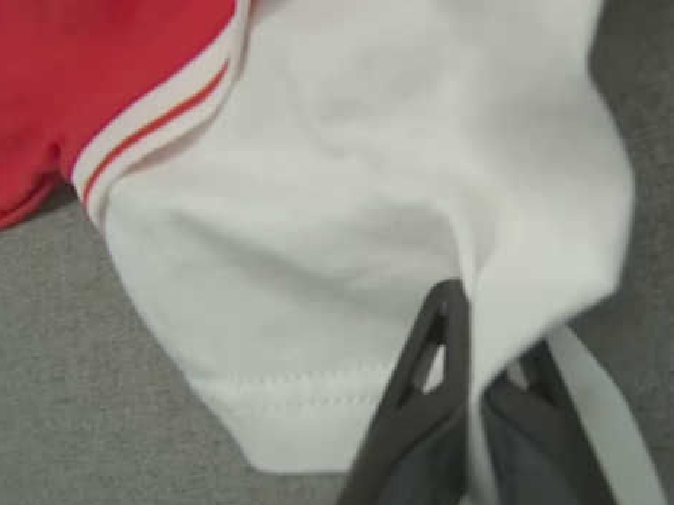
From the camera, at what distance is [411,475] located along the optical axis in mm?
71

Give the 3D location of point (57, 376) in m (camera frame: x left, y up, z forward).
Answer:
(0.071, -0.032, 0.199)

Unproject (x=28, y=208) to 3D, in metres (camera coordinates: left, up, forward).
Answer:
(0.084, 0.013, 0.214)

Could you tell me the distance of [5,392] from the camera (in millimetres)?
218

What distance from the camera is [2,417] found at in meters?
0.218

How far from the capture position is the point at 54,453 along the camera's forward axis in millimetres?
197

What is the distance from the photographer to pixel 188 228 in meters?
0.138

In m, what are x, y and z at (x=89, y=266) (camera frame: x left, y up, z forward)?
(0.061, -0.003, 0.192)

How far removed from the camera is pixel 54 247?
0.206m

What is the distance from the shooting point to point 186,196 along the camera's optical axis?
13.7cm

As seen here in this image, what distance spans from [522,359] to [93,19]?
143 millimetres

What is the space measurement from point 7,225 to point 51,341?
4.2cm

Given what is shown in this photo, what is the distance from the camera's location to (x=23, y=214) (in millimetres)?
216

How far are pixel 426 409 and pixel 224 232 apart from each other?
63mm

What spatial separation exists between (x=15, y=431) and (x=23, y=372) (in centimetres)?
1.7

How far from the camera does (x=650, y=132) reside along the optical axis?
3.92 inches
